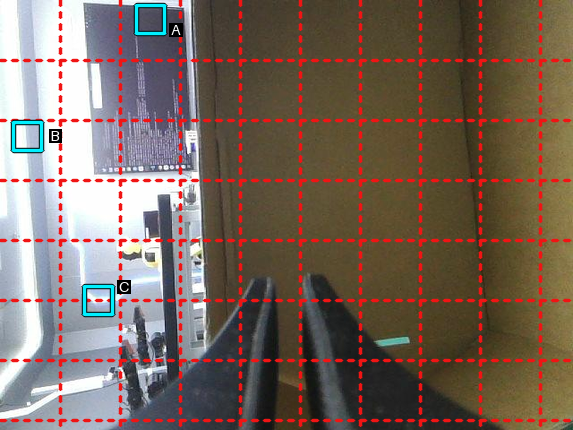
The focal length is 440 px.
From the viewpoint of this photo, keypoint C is 4.5 metres away.
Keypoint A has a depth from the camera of 4.6 metres.
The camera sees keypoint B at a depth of 4.2 metres.
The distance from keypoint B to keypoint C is 1.7 metres.
